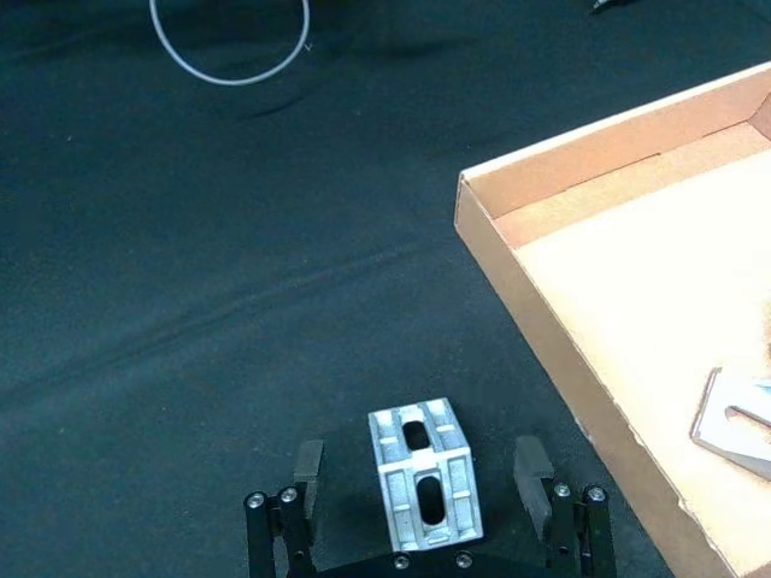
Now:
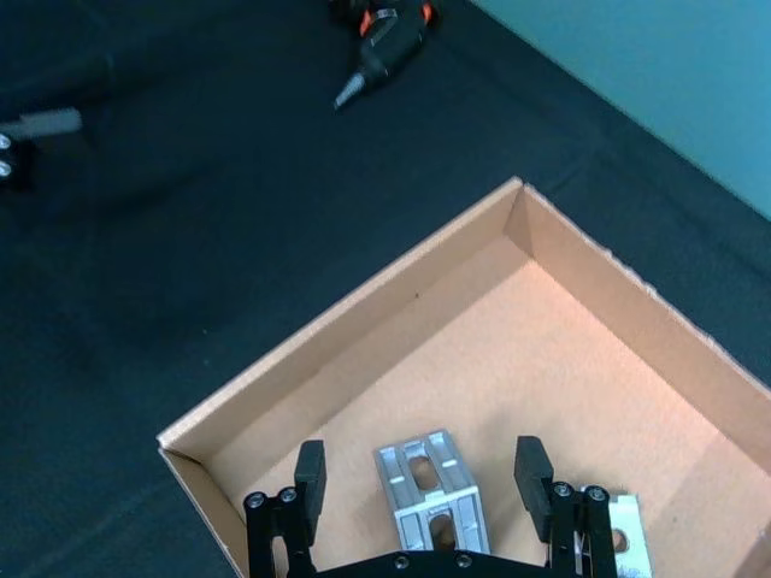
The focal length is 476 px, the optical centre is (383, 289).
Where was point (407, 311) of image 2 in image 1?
[648, 163]
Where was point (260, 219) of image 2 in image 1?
[520, 79]
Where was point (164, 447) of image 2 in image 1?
[466, 179]
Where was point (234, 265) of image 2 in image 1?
[495, 106]
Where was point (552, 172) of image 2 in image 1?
out of view
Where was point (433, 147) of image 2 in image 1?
[680, 51]
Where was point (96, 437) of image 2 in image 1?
[379, 197]
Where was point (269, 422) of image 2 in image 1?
[521, 214]
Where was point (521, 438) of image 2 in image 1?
on the gripper
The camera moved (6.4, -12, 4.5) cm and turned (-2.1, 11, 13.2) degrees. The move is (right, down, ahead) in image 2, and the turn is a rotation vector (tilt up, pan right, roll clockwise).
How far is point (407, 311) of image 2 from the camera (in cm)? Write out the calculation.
In image 1: (648, 163)
Lens distortion: small
Corrected for the turn = (648, 163) rotated by (2.1, -11, -13.2) degrees = (507, 111)
Disparity in y = 111 - 311 = -200 px
Pixels from centre = 111 - 289 = -178 px
Depth = (focal length * move down - pixels from centre * move ahead) / disparity = (476 * (-12) - (-178) * 4.5) / (-200) = (-5712 - (-801)) / (-200) = -4911 / (-200) = 24.6 cm
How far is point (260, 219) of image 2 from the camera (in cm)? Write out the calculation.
In image 1: (520, 79)
Lens distortion: small
Corrected for the turn = (520, 79) rotated by (2.1, -11, -13.2) degrees = (375, 48)
Disparity in y = 48 - 219 = -171 px
Pixels from centre = 48 - 289 = -241 px
Depth = (focal length * move down - pixels from centre * move ahead) / disparity = (476 * (-12) - (-241) * 4.5) / (-171) = (-5712 - (-1084.5)) / (-171) = -4627.5 / (-171) = 27.1 cm
